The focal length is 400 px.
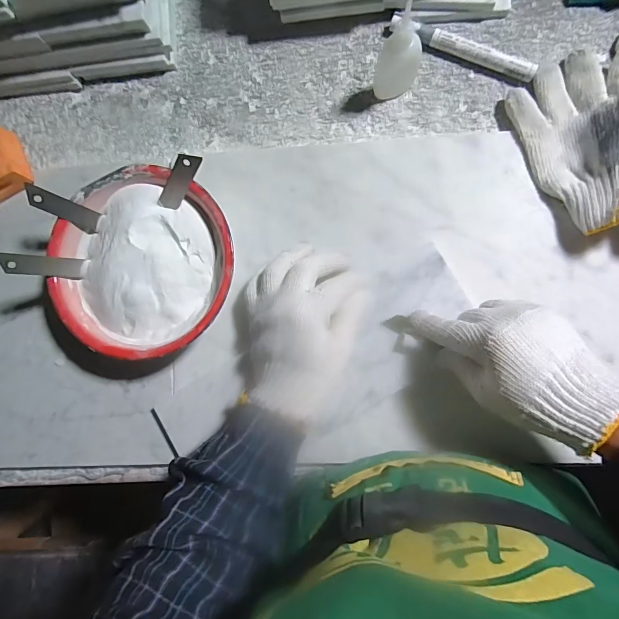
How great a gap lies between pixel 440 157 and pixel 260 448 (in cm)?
30.4

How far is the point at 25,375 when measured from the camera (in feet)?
1.34

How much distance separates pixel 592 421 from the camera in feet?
0.83

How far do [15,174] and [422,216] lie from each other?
0.40 meters

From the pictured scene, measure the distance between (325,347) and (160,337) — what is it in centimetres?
15.2

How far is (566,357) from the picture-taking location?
27.3cm

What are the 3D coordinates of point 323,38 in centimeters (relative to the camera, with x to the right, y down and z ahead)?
(1.4, -27.5, 40.7)

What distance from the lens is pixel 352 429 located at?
36.7cm

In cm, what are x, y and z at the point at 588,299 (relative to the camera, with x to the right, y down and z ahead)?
(25.1, -0.9, 36.0)

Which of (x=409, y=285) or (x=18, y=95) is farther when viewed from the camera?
(x=18, y=95)

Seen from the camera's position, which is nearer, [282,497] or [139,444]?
[282,497]

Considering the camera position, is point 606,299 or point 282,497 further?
point 606,299

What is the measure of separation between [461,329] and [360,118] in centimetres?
23.3

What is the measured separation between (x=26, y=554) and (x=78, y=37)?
2.174 ft

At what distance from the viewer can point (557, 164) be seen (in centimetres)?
35.8

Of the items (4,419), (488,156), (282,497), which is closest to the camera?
(282,497)

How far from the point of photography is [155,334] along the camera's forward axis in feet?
1.18

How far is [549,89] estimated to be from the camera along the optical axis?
0.36 m

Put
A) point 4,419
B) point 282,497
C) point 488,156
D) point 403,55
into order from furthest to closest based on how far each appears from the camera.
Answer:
point 4,419 > point 488,156 > point 403,55 > point 282,497

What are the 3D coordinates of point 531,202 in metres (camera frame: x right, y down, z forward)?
(0.204, -0.098, 0.367)

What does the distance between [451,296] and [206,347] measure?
23.2 cm

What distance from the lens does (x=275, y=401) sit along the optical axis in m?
0.31

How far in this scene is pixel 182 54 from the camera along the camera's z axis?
1.370ft
